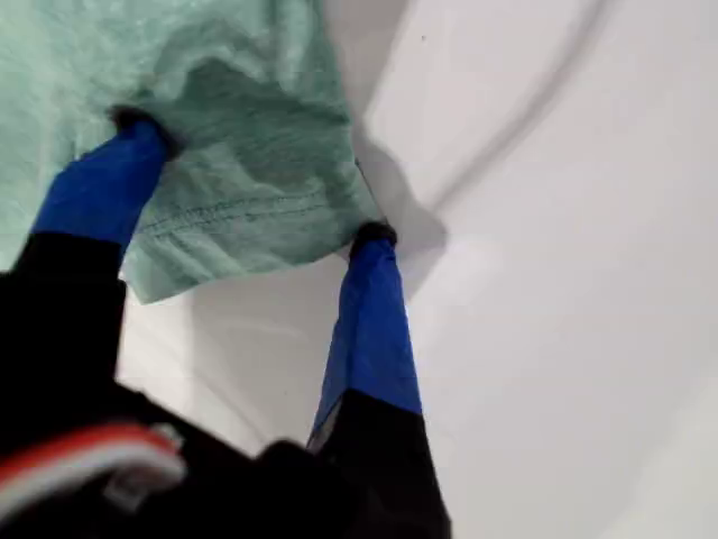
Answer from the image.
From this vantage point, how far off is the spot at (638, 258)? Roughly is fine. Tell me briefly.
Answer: Roughly 15 cm.
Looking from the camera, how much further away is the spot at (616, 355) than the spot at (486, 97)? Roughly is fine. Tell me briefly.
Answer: Roughly 3 cm farther from the camera.
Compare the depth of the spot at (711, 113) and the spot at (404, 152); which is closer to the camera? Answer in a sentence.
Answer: That would be the spot at (711, 113).
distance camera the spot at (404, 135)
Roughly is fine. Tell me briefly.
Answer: 14 cm.
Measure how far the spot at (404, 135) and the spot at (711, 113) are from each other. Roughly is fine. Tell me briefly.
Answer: approx 7 cm
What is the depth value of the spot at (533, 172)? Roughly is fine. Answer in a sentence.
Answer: I'd say 14 cm.
